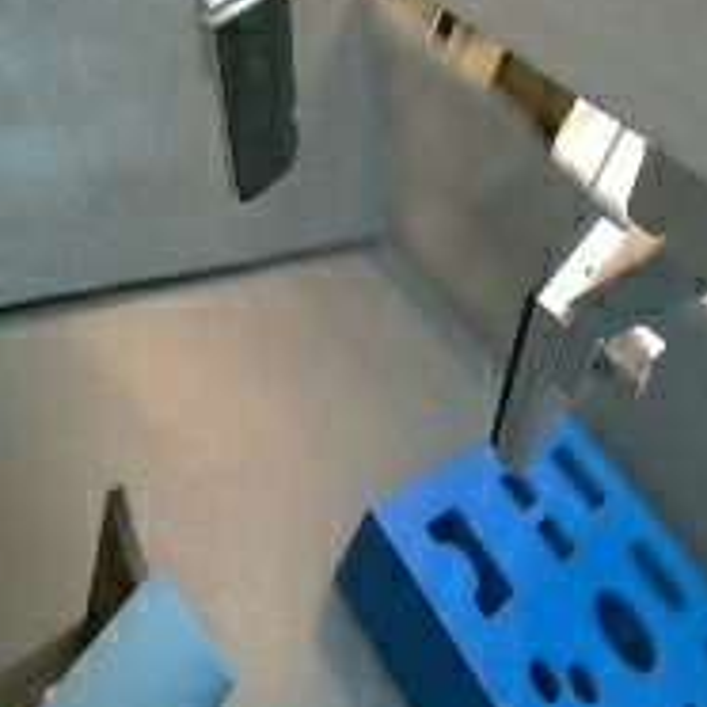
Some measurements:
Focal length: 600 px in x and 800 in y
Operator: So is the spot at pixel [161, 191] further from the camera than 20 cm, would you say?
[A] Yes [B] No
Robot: A
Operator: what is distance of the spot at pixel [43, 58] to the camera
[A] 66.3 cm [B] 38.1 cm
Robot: B
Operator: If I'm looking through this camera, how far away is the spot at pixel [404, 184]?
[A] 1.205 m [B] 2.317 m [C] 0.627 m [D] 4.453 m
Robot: C
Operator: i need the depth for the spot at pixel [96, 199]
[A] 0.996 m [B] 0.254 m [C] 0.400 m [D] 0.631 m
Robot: C
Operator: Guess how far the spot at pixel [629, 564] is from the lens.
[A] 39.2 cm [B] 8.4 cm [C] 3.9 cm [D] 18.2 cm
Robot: A
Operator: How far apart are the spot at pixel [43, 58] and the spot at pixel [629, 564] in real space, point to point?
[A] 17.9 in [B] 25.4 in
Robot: A
